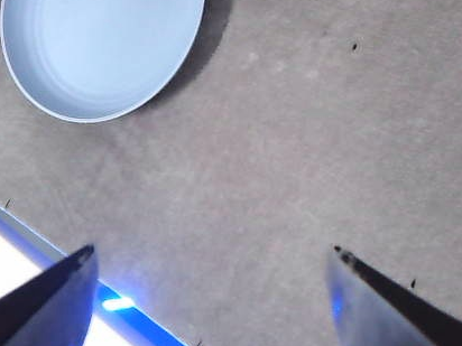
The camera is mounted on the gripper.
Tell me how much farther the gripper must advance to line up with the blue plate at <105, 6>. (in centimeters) 33.9 cm
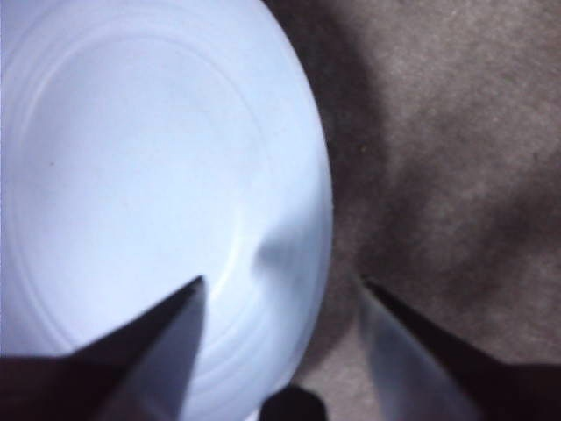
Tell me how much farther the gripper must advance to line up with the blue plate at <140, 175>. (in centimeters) 4.3 cm
